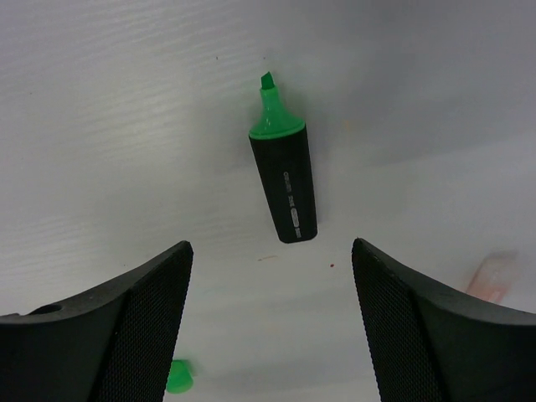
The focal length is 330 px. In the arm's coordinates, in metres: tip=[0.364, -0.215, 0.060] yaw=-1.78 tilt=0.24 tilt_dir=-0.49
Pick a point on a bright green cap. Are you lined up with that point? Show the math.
Bright green cap: at (179, 378)
Spot straight below the gripper: (265, 197)
Gap right in the image: about -0.082 m
Gap up in the image: about -0.201 m
Image right, in the arm's axes = (cos(yaw), sin(yaw)) = (cos(-1.78), sin(-1.78)) = (-0.208, -0.978)
Image up, in the arm's axes = (-sin(yaw), cos(yaw)) = (0.978, -0.208)
Move = gap right * image right + gap up * image up = -0.082 * (-0.208, -0.978) + (-0.201) * (0.978, -0.208) = (-0.180, 0.122) m
New position = tip + move = (0.364, -0.215) + (-0.180, 0.122) = (0.184, -0.093) m
Length of the move = sqrt((-0.180)^2 + 0.122^2) = 0.217 m
Lined up (within 0.02 m)? 0.217 >= 0.02, so no
